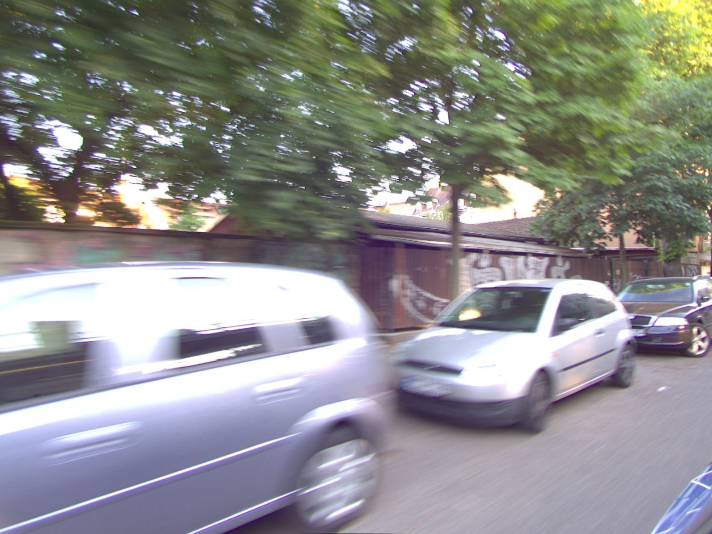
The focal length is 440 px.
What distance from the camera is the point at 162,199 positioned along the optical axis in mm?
10409

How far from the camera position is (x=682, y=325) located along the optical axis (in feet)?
25.6

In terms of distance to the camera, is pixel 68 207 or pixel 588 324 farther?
pixel 68 207

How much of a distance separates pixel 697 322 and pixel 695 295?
919mm

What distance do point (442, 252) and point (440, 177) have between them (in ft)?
10.9

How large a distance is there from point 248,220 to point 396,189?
8.80 feet

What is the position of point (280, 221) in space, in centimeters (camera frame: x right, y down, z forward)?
(-99, -57, 576)

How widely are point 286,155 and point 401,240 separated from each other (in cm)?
465

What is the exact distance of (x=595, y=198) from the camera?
14.6 metres

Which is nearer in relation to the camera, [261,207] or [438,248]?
[261,207]

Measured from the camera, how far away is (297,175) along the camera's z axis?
18.9 ft

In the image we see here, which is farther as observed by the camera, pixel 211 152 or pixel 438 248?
pixel 438 248

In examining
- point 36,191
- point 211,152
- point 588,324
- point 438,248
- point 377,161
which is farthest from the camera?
point 438,248

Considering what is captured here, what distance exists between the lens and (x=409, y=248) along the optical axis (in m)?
9.38

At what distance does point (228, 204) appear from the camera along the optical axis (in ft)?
17.5

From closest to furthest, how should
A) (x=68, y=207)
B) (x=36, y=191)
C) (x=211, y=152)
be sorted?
1. (x=211, y=152)
2. (x=68, y=207)
3. (x=36, y=191)

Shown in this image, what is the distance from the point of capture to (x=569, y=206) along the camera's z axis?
49.1 feet

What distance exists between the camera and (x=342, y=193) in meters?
6.17

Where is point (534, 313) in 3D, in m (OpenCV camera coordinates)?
(2.10, 0.52, 5.24)

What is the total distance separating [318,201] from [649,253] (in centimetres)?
2246

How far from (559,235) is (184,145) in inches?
641

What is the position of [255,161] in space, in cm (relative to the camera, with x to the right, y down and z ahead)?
(-107, -108, 468)

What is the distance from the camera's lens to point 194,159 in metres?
5.50
